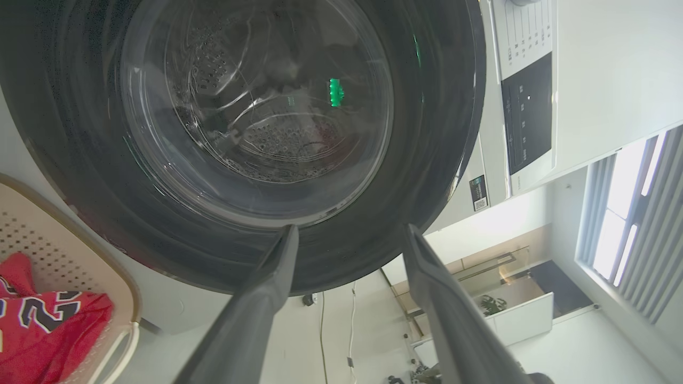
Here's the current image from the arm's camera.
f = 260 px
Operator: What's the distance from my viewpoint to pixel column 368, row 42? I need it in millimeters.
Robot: Roughly 291 millimeters.
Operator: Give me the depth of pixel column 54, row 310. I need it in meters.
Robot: Estimated at 0.320 meters.
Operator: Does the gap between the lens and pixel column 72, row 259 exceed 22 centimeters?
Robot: yes
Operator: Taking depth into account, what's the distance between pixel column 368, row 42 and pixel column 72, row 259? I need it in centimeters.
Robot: Around 48.5 centimeters.
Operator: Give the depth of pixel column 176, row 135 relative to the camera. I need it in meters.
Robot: The camera is 0.334 meters from pixel column 176, row 135.
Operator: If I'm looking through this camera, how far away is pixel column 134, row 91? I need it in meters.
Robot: About 0.285 meters from the camera.
